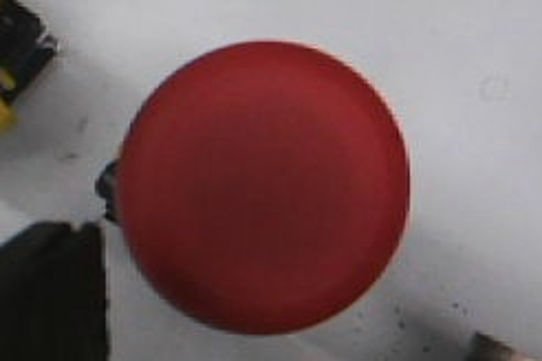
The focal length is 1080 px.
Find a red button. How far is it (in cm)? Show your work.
Position in the image: (263, 159)
Opposite edges: (117, 188), (408, 188)
Size in the image = 408 - 117 = 291 px
True size ≈ 3.8 cm
Distance from the camera = focal length × true size / size in the image = 1080 × 3.8 / 291 = 14.1 cm
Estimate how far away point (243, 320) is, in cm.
13.7
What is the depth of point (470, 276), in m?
0.22
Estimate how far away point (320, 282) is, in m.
0.14
